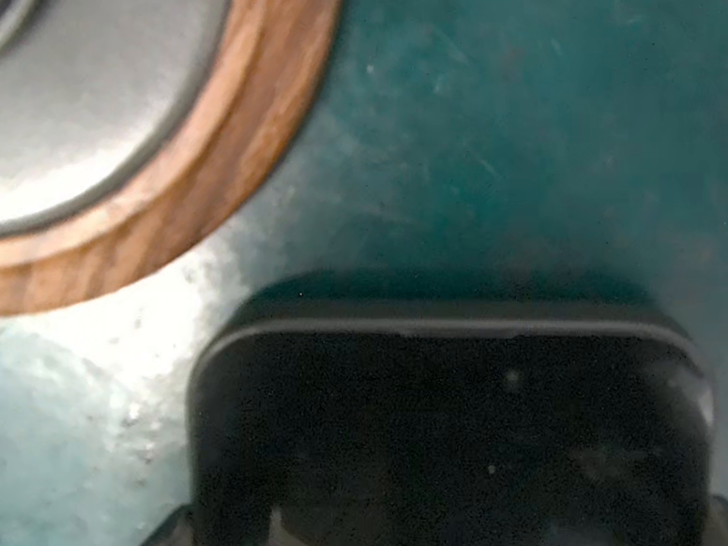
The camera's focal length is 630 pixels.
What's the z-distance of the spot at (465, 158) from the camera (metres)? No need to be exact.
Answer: approximately 0.09 metres
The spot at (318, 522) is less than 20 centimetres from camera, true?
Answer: yep
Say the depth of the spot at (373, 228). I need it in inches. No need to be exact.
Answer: approximately 4 inches
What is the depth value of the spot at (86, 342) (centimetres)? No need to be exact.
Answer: approximately 10 centimetres
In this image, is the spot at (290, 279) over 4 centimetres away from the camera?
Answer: yep
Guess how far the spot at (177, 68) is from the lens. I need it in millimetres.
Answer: approximately 77 millimetres
